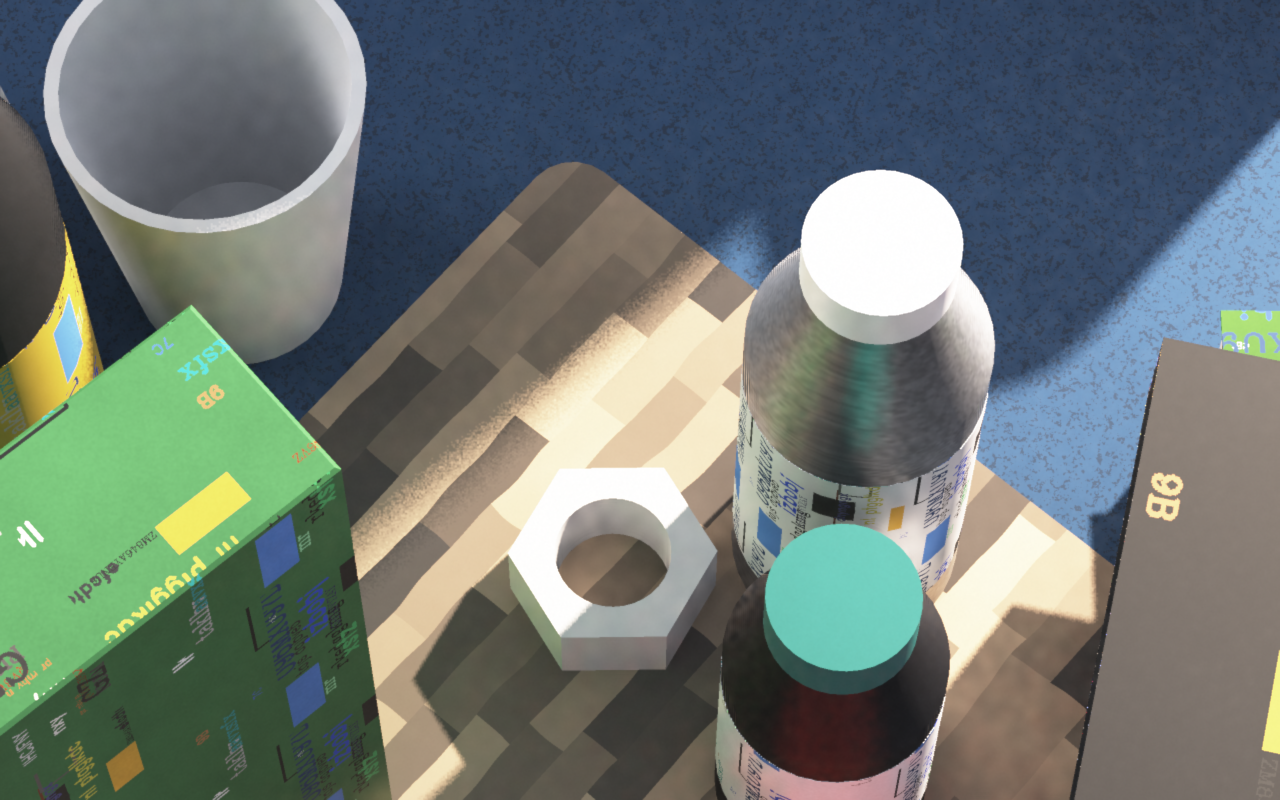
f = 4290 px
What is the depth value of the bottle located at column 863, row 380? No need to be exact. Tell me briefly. Maybe 815 millimetres.
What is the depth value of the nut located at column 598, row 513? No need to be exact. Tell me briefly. Maybe 922 millimetres.
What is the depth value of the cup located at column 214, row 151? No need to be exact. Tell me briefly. Maybe 952 millimetres.
